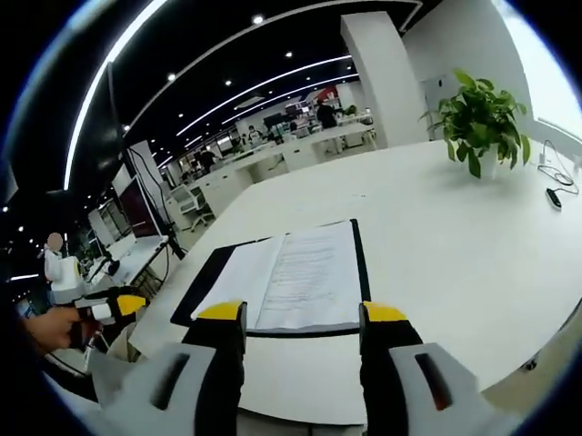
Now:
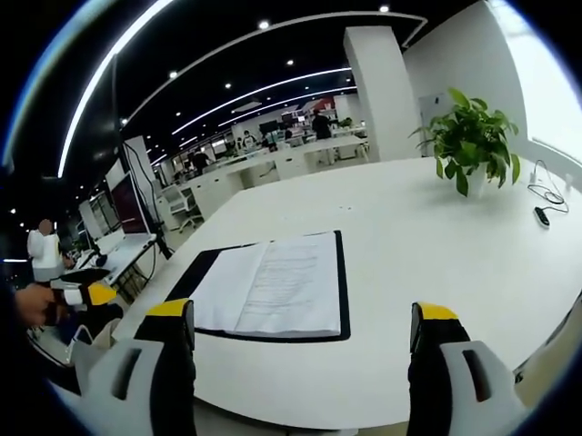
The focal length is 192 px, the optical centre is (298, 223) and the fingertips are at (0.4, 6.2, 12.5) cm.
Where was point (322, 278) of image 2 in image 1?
[342, 269]
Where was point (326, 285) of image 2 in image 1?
[347, 276]
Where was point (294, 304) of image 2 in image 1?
[315, 298]
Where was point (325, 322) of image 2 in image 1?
[348, 315]
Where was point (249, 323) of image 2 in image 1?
[270, 320]
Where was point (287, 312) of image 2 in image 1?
[309, 306]
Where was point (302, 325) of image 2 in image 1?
[325, 318]
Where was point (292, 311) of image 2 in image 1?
[314, 304]
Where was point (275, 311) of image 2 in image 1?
[296, 305]
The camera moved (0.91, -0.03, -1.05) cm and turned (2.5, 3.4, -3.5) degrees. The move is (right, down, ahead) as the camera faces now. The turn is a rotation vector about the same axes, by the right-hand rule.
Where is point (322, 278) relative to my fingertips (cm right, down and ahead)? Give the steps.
Same point in image 1: (342, 269)
Lens distortion: small
With the camera's turn undone = (342, 269) rotated by (-2.5, -3.4, 3.5) degrees = (327, 280)
Shift in x = 327 - 322 = 5 px, too small to triangulate
Depth by eye ≈ 36.5 cm
Right of the camera ≈ 4.7 cm
Down from the camera ≈ 10.9 cm
Offset = (right, down, depth) - fingertips = (4.7, 10.9, 36.5) - (0.4, 6.2, 12.5) = (4.3, 4.7, 24.0) cm
Between the fingers? no
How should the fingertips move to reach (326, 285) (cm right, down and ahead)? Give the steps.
Same point in image 1: (347, 276)
Lens distortion: small
With the camera's turn undone = (347, 276) rotated by (-2.5, -3.4, 3.5) degrees = (332, 287)
Shift in x = 332 - 326 = 6 px, too small to triangulate
Depth by eye ≈ 34.5 cm
Right of the camera ≈ 5.3 cm
Down from the camera ≈ 11.8 cm
Offset = (right, down, depth) - fingertips = (5.3, 11.8, 34.5) - (0.4, 6.2, 12.5) = (4.9, 5.6, 22.0) cm
Between the fingers? no
